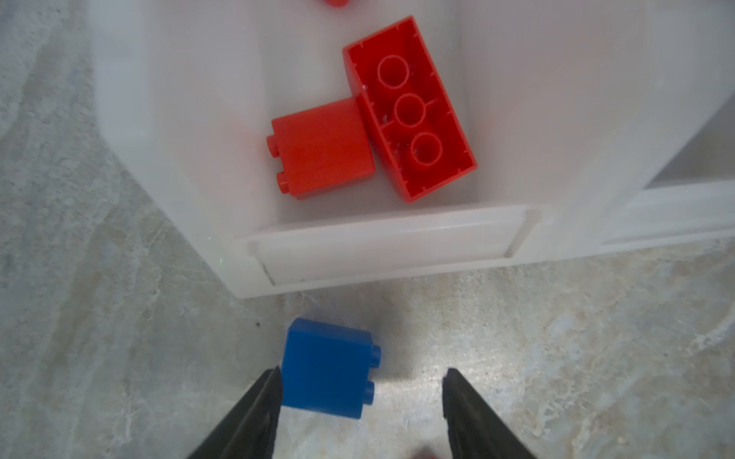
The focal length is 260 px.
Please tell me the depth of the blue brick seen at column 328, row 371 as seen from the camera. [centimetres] About 11 centimetres
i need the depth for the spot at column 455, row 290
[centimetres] About 13 centimetres
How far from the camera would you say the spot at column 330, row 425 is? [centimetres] About 13 centimetres
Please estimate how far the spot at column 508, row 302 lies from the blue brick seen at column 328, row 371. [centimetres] About 9 centimetres
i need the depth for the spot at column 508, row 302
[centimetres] About 13 centimetres
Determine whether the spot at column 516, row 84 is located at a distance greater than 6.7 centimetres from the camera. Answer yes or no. Yes
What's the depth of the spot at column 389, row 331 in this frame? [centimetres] About 13 centimetres
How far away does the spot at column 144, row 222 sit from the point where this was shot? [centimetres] About 12 centimetres
